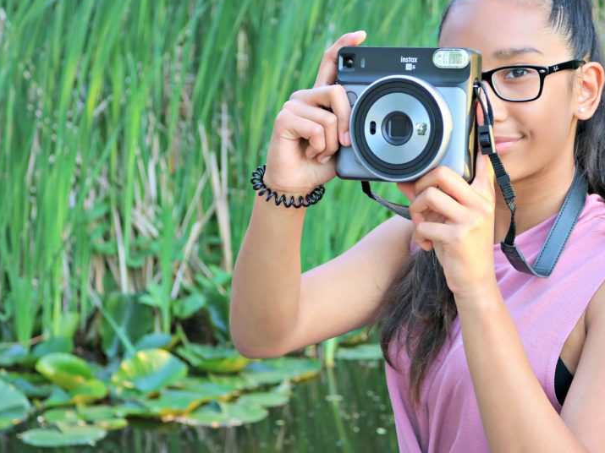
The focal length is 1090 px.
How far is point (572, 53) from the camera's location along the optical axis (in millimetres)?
1310

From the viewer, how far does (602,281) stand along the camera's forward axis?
1227mm

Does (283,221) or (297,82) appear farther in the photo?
(297,82)

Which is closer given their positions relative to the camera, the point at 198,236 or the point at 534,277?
the point at 534,277

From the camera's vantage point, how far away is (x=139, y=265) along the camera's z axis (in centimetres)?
332

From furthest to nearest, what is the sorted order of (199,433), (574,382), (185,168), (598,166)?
(185,168)
(199,433)
(598,166)
(574,382)

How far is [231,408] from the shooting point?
9.31 ft

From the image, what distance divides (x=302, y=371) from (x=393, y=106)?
7.03 feet

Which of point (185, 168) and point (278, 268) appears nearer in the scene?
point (278, 268)

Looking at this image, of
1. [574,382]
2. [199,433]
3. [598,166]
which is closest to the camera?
[574,382]

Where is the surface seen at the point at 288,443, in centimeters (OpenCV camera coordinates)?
(-3, 53, 268)

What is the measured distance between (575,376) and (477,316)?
19cm

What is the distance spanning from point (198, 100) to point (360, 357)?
91cm

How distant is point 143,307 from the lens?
321 cm

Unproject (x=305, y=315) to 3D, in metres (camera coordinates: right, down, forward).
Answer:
(0.00, 0.12, 1.46)

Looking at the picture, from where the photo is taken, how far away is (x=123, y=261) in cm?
326

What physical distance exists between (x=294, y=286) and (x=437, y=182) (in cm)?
37

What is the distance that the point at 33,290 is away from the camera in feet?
10.1

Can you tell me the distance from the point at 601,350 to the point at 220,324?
2191 millimetres

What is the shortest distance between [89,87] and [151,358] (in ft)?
2.50

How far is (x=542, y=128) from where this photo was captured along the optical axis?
127 centimetres

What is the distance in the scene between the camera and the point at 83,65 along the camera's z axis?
9.63 feet

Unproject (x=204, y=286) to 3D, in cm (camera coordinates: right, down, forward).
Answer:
(-31, 19, 342)
